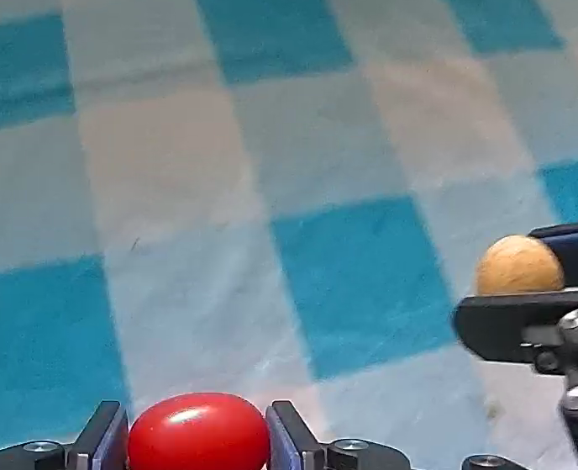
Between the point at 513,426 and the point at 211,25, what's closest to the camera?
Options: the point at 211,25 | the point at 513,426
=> the point at 513,426
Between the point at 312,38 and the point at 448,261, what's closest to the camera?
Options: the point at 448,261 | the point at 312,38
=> the point at 448,261
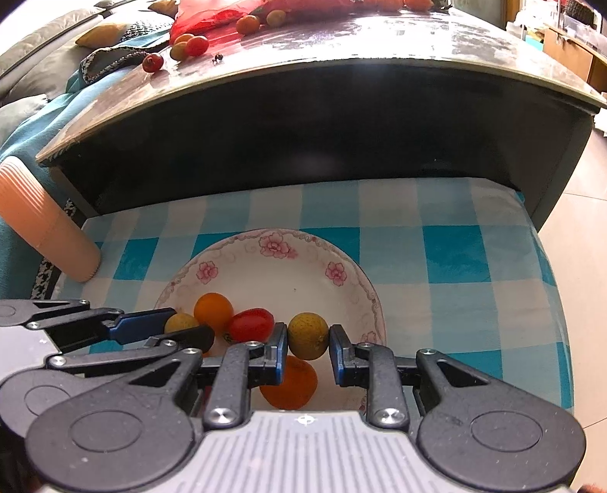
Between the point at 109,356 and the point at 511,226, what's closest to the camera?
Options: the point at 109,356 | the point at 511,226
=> the point at 109,356
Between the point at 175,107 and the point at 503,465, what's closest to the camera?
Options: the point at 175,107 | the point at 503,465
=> the point at 503,465
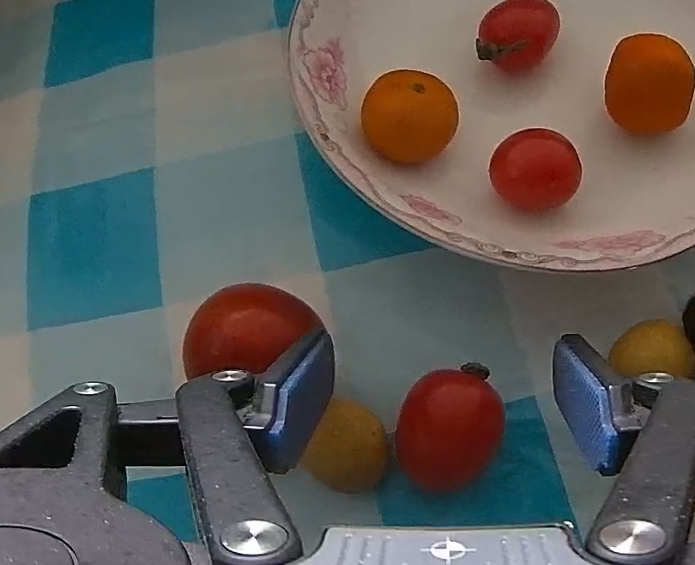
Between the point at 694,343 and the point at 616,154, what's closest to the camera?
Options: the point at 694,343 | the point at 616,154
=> the point at 694,343
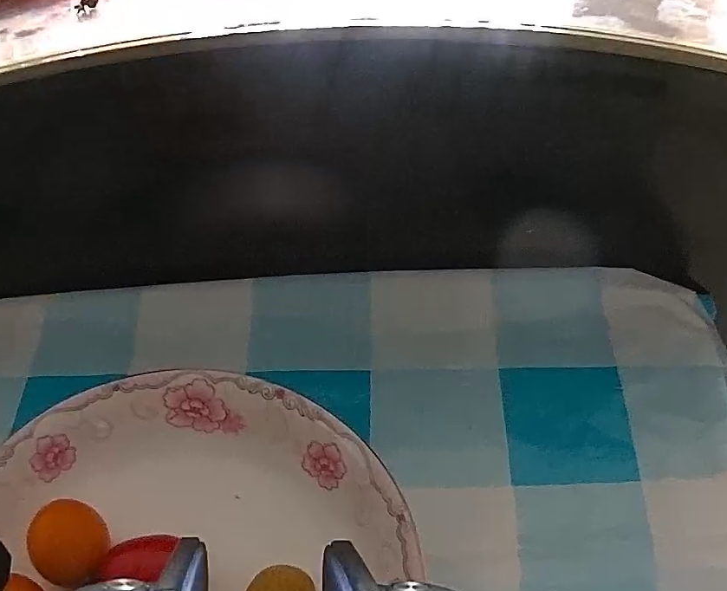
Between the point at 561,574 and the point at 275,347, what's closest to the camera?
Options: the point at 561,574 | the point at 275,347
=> the point at 561,574
